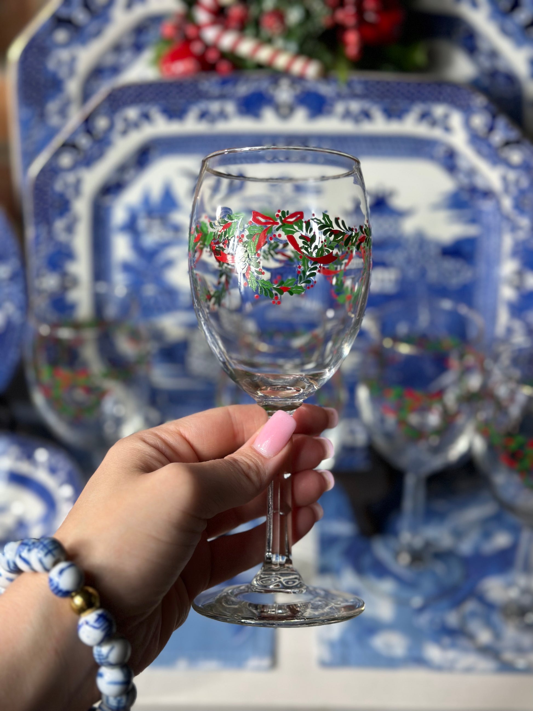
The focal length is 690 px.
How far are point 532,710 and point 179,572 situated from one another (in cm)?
35

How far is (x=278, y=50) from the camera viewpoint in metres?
0.81

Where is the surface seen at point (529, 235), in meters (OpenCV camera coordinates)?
(0.31, -0.14, 0.80)

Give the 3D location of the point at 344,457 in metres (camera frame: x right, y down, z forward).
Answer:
(0.09, 0.12, 0.82)

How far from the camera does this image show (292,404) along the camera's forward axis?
41cm

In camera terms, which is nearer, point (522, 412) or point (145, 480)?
point (145, 480)

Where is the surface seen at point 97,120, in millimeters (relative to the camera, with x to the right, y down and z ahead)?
(-200, -278, 816)

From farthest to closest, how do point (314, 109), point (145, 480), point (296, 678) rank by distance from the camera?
1. point (314, 109)
2. point (296, 678)
3. point (145, 480)

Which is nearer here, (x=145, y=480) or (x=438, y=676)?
(x=145, y=480)

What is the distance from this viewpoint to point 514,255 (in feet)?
2.68

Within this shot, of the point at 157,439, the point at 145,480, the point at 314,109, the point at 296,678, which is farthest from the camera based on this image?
the point at 314,109

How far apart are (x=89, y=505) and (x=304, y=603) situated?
0.14 m

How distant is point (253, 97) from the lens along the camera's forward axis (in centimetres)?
80

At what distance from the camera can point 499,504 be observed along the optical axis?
27.5 inches

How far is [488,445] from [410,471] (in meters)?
0.10

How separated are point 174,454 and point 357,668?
283mm

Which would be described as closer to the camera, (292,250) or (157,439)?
(292,250)

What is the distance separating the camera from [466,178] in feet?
2.70

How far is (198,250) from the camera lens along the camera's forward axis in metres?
0.37

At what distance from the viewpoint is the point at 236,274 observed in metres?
0.36

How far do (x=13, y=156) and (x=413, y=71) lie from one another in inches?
23.2

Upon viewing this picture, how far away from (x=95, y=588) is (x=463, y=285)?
640mm

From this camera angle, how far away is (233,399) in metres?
0.70
